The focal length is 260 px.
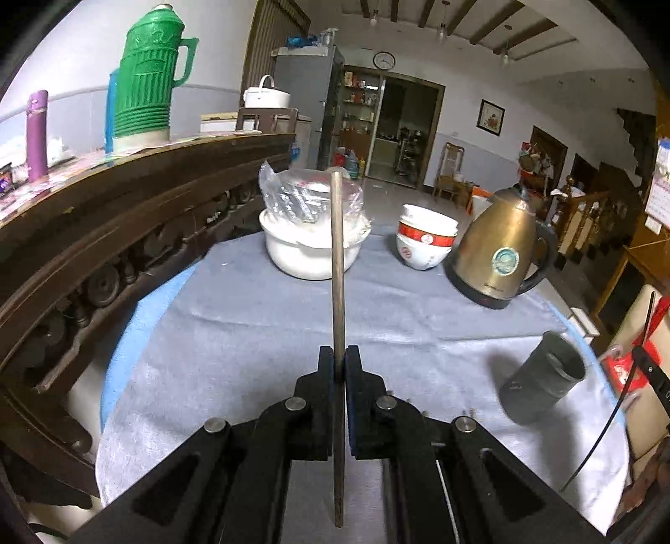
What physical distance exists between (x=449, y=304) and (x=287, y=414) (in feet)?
1.328

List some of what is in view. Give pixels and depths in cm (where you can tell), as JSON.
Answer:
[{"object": "wooden sideboard", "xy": [125, 218], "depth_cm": 24.3}, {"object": "plastic bag", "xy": [312, 226], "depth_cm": 34.4}, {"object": "grey cloth", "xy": [235, 334], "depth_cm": 29.3}, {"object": "thin brown stick", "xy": [338, 260]}]

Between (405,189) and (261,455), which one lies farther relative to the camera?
(405,189)

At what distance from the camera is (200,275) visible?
36.9cm

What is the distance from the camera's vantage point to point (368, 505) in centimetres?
15.9

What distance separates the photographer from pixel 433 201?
12.440 feet

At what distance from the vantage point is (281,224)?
13.97 inches

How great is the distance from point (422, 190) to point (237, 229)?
4.391m

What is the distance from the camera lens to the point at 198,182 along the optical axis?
37.9 centimetres

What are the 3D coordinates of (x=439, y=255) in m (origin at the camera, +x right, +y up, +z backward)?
(0.198, 0.061, -0.451)

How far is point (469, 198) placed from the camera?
12.249 feet

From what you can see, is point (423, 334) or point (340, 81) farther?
point (340, 81)

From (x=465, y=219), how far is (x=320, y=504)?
12.590 feet

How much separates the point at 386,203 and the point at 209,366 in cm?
321.9

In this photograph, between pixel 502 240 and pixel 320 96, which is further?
pixel 320 96

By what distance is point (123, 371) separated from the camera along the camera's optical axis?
0.684 ft

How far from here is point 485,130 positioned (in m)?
3.297

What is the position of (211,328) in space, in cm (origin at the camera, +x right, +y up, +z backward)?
(-15.3, -5.1, -29.2)
